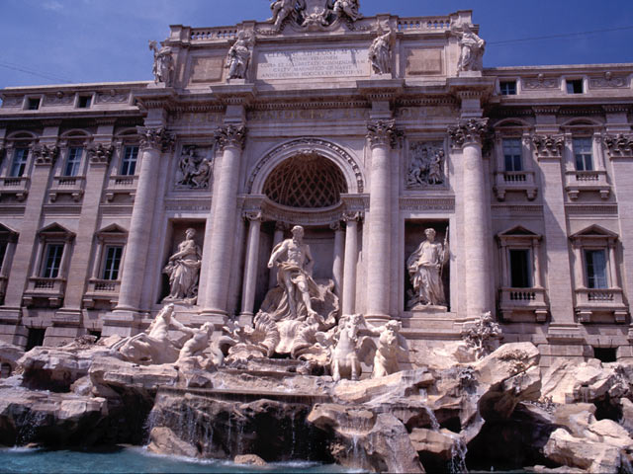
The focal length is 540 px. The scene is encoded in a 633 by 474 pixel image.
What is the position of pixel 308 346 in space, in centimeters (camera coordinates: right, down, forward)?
(-29, 382, 1897)

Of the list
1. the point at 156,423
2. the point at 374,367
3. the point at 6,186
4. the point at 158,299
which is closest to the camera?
the point at 156,423

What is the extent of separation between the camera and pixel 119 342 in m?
17.6

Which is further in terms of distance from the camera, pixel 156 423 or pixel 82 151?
pixel 82 151

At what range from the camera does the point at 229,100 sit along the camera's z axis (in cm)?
2380

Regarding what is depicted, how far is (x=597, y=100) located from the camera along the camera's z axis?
2275 centimetres

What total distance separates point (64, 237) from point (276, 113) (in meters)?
11.3

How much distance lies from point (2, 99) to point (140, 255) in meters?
13.1

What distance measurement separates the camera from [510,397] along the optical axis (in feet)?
45.2

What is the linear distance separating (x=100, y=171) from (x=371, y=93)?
1318 cm

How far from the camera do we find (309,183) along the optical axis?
976 inches

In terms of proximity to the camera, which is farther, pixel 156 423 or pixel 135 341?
pixel 135 341

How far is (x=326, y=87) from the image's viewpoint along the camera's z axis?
23344 millimetres

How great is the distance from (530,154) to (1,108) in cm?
2591

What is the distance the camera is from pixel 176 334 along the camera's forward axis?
20938 millimetres

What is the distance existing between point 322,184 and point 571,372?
494 inches

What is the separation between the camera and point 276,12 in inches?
993

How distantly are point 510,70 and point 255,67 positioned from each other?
1135cm

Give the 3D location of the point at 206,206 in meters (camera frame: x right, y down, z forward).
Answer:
(-4.76, -1.30, 23.42)

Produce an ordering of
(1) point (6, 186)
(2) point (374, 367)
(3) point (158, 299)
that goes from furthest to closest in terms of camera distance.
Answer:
(1) point (6, 186)
(3) point (158, 299)
(2) point (374, 367)

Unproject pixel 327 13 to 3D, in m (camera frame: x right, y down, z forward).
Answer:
(0.52, -10.31, 24.95)

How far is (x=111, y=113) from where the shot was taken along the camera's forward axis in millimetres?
26062
